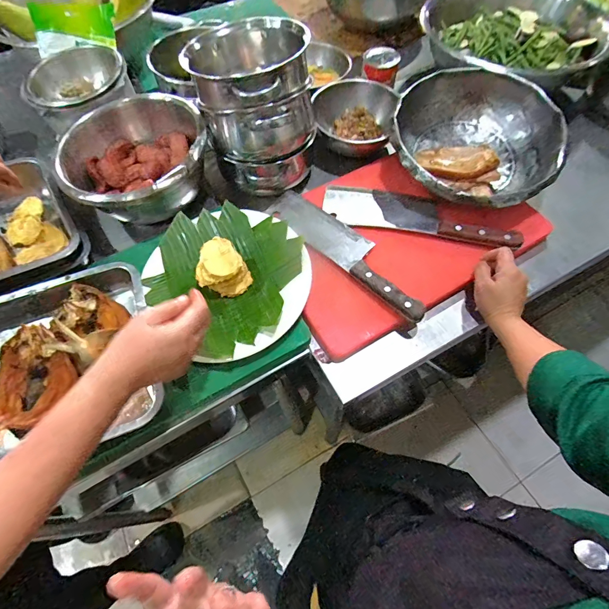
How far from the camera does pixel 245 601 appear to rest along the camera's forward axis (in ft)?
0.958

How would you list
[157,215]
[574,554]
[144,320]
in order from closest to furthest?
[574,554] < [144,320] < [157,215]

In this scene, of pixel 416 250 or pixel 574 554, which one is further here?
pixel 416 250

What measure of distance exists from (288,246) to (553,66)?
0.643 m

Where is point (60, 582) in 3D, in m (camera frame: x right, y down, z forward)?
(-0.524, 0.596, 0.765)

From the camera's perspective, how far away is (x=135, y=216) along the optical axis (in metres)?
0.627

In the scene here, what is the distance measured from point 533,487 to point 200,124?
1435 mm

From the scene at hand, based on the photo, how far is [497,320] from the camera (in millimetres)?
519

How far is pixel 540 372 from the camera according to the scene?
1.368 feet

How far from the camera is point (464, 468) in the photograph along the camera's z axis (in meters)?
1.297

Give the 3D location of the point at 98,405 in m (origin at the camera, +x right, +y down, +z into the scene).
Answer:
(-0.200, 0.098, 0.346)

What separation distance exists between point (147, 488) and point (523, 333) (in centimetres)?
108.1

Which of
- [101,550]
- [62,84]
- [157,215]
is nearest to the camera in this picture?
[157,215]

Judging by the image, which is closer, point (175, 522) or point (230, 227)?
point (230, 227)

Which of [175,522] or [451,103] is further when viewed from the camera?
[175,522]

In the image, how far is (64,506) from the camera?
737 millimetres

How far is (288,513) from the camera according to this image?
1.172 m

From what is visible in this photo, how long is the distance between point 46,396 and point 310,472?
96.5cm

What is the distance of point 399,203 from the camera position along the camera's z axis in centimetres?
62.5

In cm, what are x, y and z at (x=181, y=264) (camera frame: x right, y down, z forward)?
(-19.2, -6.2, 55.7)

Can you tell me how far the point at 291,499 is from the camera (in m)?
1.190

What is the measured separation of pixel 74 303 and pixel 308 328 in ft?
1.112

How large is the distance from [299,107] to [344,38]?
0.624 m
